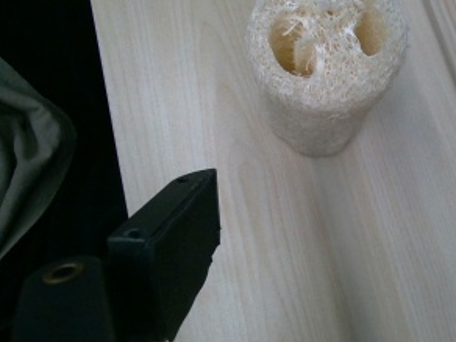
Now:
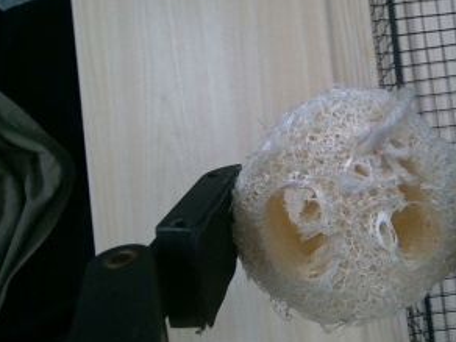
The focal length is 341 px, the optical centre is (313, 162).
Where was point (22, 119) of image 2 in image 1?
[8, 75]
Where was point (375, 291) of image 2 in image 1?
moved
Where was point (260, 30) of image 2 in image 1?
out of view
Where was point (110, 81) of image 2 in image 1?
out of view
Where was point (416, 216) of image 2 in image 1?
moved
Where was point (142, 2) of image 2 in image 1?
out of view
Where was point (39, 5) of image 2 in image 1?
out of view
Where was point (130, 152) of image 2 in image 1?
[157, 38]
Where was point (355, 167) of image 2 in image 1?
moved
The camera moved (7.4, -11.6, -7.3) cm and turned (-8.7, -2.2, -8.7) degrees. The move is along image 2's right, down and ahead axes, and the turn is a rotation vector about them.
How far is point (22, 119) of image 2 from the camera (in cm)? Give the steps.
Match in image 1: (8, 75)
Lens distortion: small
Corrected for the turn = (8, 75) rotated by (8.7, 2.2, 8.7) degrees = (34, -25)
Disparity in y = -25 - 119 = -144 px
Pixels from centre = -25 - 162 = -187 px
Depth = (focal length * move down - pixels from centre * move ahead) / disparity = (341 * (-11.6) - (-187) * (-7.3)) / (-144) = (-3955.6 - 1365.1) / (-144) = -5320.7 / (-144) = 36.9 cm
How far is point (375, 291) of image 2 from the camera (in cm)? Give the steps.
Match in image 1: it moved, so can't triangulate
Depth: about 7.3 cm
